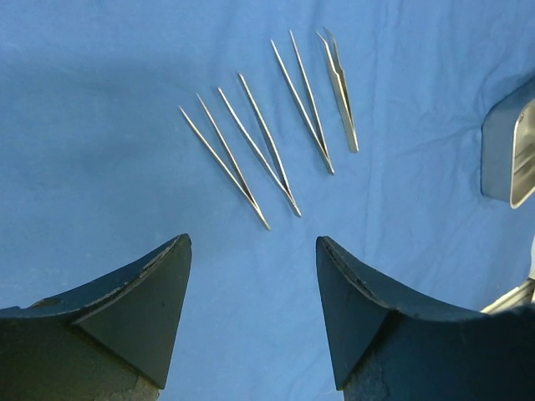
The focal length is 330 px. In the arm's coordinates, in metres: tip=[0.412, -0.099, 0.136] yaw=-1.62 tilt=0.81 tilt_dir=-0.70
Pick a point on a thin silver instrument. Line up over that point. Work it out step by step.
Thin silver instrument: pixel (238, 181)
Spot straight below the gripper: (176, 190)
Gap right in the picture ≈ 0.052 m
Gap up in the picture ≈ 0.002 m
Picture right, in the arm's axes = (cos(yaw), sin(yaw)) = (cos(-1.62), sin(-1.62)) = (-0.049, -0.999)
Picture up, in the arm's axes = (-sin(yaw), cos(yaw)) = (0.999, -0.049)
Move = gap right × picture right + gap up × picture up = 0.052 × (-0.049, -0.999) + 0.002 × (0.999, -0.049) = (-0.001, -0.052) m
Goal = tip + move = (0.412, -0.099) + (-0.001, -0.052) = (0.411, -0.151) m
Distance to move = √((-0.001)² + (-0.052)²) = 0.052 m
Already lined up (within 0.02 m)? 0.052 ≥ 0.02, so no
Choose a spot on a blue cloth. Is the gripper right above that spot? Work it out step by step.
Blue cloth: pixel (109, 175)
Spot straight below the gripper: (176, 190)
Gap right in the picture ≈ -0.045 m
Gap up in the picture ≈ 0.017 m
Picture right, in the arm's axes = (cos(yaw), sin(yaw)) = (cos(-1.62), sin(-1.62)) = (-0.049, -0.999)
Picture up, in the arm's axes = (-sin(yaw), cos(yaw)) = (0.999, -0.049)
Move = gap right × picture right + gap up × picture up = -0.045 × (-0.049, -0.999) + 0.017 × (0.999, -0.049) = (0.019, 0.044) m
Goal = tip + move = (0.412, -0.099) + (0.019, 0.044) = (0.431, -0.055) m
Distance to move = √(0.019² + 0.044²) = 0.048 m
Lined up (within 0.02 m)? 0.048 ≥ 0.02, so no
